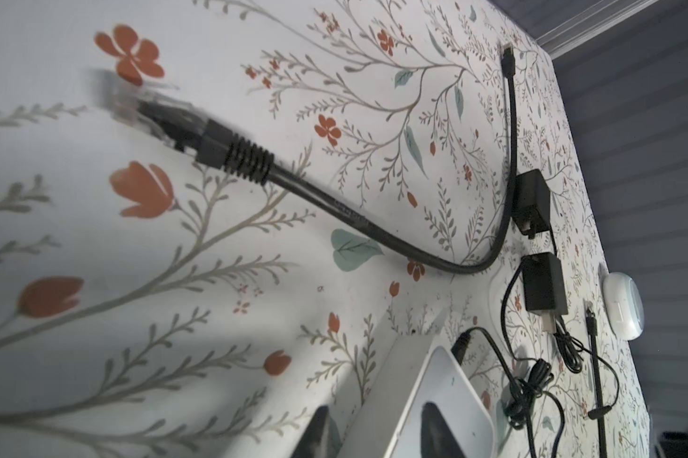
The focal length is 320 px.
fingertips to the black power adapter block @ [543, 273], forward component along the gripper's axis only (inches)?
6.9 inches.
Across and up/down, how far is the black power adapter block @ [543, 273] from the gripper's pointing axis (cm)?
Right: 15.1 centimeters, then down: 6.1 centimeters.
